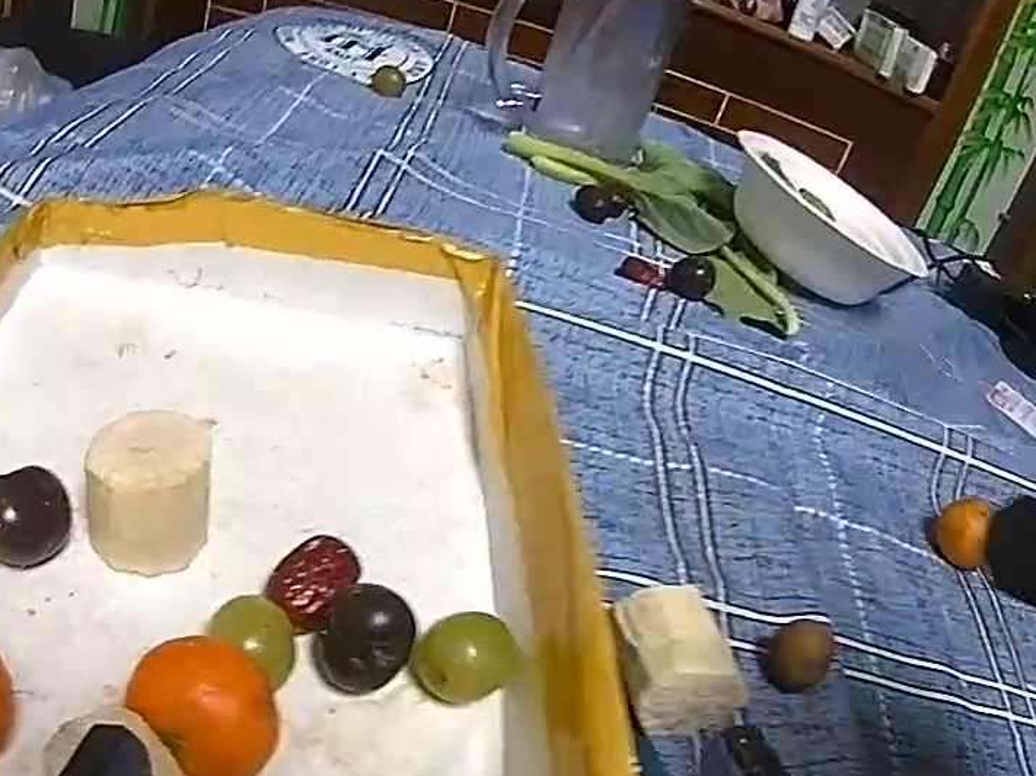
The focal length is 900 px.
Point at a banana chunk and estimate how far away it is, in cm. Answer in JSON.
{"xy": [147, 489], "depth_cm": 22.3}
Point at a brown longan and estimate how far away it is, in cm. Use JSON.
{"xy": [799, 654], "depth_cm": 25.8}
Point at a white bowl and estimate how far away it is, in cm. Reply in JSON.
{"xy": [825, 224], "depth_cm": 46.3}
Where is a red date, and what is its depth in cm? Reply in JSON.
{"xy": [318, 577], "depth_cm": 23.2}
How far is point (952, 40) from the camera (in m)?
1.018
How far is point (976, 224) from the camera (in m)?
1.256
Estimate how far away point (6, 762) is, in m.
0.183
